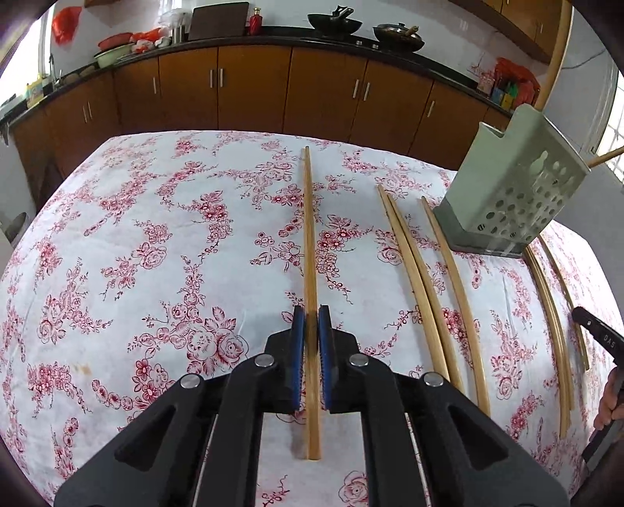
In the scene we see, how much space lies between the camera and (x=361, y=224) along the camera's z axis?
0.18m

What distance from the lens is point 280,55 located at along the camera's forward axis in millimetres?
863

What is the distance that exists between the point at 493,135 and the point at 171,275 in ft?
0.80

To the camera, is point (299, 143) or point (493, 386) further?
point (299, 143)

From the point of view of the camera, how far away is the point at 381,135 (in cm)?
120.3

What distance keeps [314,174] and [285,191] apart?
0.04 m

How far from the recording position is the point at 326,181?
0.21m

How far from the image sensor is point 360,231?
0.18 meters

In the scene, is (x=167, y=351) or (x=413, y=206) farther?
(x=413, y=206)

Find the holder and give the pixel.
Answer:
(519, 187)

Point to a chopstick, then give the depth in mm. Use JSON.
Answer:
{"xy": [309, 234], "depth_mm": 164}

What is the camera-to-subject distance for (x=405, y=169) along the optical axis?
260 mm

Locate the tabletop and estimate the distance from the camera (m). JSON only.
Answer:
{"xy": [156, 254], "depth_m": 0.138}

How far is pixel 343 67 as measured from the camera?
91.2 centimetres

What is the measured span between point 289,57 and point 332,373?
127.6 cm

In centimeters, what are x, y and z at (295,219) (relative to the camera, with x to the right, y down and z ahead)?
(-1.2, -2.5, 17.7)

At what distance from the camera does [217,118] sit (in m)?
1.12

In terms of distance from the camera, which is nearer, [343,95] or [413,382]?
[413,382]

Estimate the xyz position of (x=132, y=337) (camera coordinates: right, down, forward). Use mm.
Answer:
(-100, 47, 101)

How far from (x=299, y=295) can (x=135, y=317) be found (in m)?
0.10
